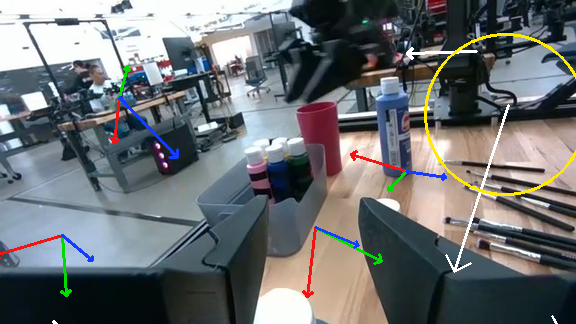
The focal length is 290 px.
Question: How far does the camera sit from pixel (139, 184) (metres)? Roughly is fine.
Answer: 3.3 m

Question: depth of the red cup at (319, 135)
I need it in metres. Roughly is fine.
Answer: 0.5 m

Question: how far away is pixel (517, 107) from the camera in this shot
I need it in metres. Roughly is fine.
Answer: 0.6 m

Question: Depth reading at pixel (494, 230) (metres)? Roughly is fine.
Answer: 0.3 m

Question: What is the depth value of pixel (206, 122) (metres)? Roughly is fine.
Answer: 4.9 m

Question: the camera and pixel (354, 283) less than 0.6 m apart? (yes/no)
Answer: yes

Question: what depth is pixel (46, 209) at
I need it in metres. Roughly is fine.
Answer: 3.2 m

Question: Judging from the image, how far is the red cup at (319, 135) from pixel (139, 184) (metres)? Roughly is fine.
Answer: 3.3 m

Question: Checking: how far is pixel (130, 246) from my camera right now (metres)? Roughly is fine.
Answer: 2.1 m

